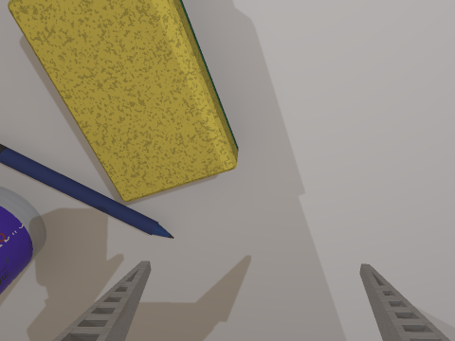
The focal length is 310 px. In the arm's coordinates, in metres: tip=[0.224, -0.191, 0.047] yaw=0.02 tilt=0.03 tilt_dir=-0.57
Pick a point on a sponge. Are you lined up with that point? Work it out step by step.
Sponge: pixel (133, 88)
Where the gripper would land: (253, 174)
Error right in the image: about -0.058 m
Error up in the image: about 0.057 m
Image right, in the arm's axes = (cos(yaw), sin(yaw)) = (cos(0.02), sin(0.02)) = (1.000, 0.020)
Image up, in the arm's axes = (-sin(yaw), cos(yaw)) = (-0.020, 1.000)
Move = error right * image right + error up * image up = -0.058 * (1.000, 0.020) + 0.057 * (-0.020, 1.000) = (-0.059, 0.056) m
New position = tip + move = (0.224, -0.191) + (-0.059, 0.056) = (0.165, -0.135) m
Distance to move = sqrt((-0.059)^2 + 0.056^2) = 0.081 m
Lined up (within 0.02 m)? 0.081 >= 0.02, so no
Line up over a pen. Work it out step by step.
Pen: pixel (69, 187)
Where the gripper would land: (253, 174)
Error right in the image: about -0.112 m
Error up in the image: about -0.005 m
Image right, in the arm's axes = (cos(yaw), sin(yaw)) = (cos(0.02), sin(0.02)) = (1.000, 0.020)
Image up, in the arm's axes = (-sin(yaw), cos(yaw)) = (-0.020, 1.000)
Move = error right * image right + error up * image up = -0.112 * (1.000, 0.020) + (-0.005) * (-0.020, 1.000) = (-0.112, -0.007) m
New position = tip + move = (0.224, -0.191) + (-0.112, -0.007) = (0.112, -0.198) m
Distance to move = sqrt((-0.112)^2 + (-0.007)^2) = 0.112 m
Lined up already (within 0.02 m)? 0.112 >= 0.02, so no
